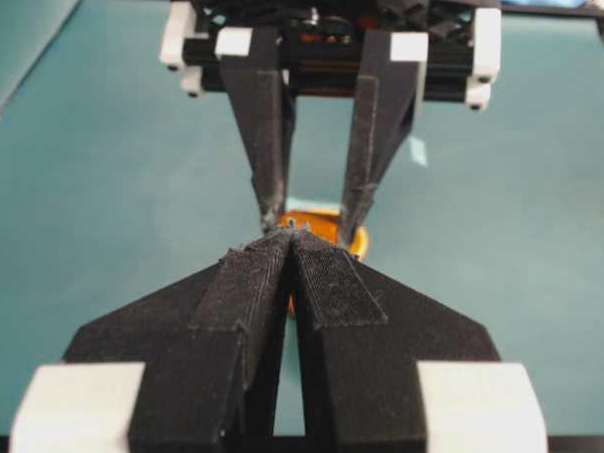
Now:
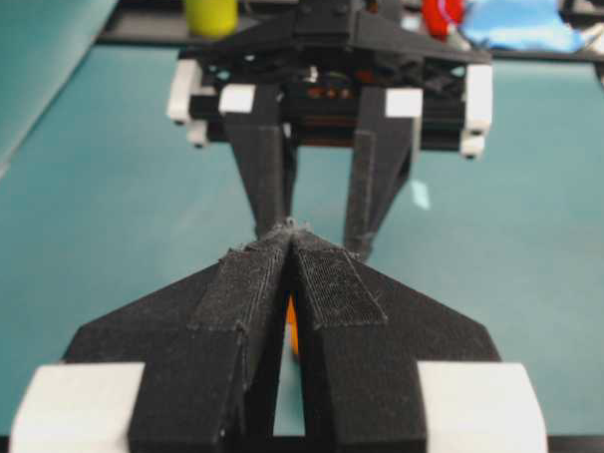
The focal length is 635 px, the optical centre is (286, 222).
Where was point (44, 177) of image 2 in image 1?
[35, 128]
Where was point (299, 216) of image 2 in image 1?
[297, 167]
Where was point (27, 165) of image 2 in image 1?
[18, 115]
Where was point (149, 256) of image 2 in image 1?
[143, 208]
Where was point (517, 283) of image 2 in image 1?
[516, 237]
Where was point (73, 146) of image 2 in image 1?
[64, 97]
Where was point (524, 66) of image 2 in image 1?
[525, 21]
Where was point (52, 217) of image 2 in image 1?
[44, 168]
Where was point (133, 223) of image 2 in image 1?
[127, 174]
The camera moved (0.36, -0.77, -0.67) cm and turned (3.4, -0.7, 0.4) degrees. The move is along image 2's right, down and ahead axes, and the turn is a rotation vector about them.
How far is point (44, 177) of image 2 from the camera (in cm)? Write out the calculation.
In image 1: (35, 128)
Lens distortion: small
Without the rotation = (35, 128) rotated by (-3.4, 0.7, -0.4) degrees = (45, 168)
Parallax in y = 168 - 177 = -9 px, too small to triangulate
Depth by eye ≈ 60.4 cm
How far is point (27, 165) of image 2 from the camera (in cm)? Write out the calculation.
In image 1: (18, 115)
Lens distortion: small
Without the rotation = (18, 115) rotated by (-3.4, 0.7, -0.4) degrees = (29, 156)
Parallax in y = 156 - 165 = -9 px, too small to triangulate
Depth by eye ≈ 62.2 cm
